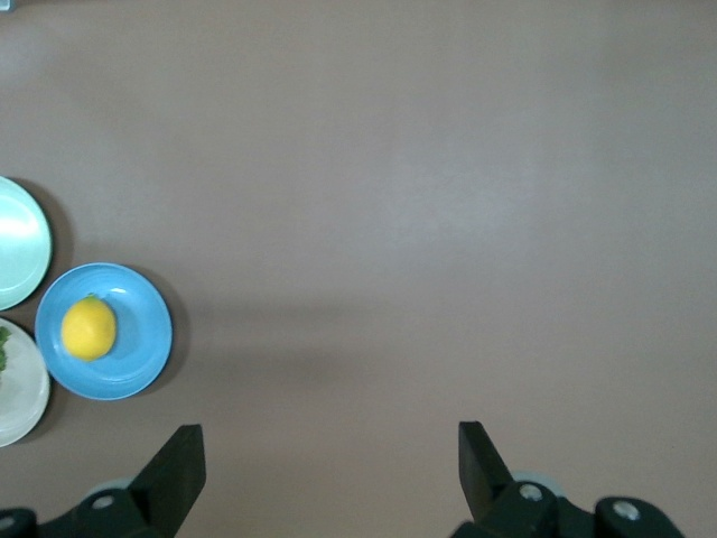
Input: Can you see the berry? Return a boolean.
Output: False
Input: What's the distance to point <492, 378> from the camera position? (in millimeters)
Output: Maybe 613 mm.
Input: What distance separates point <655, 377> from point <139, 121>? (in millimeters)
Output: My estimate is 812 mm.
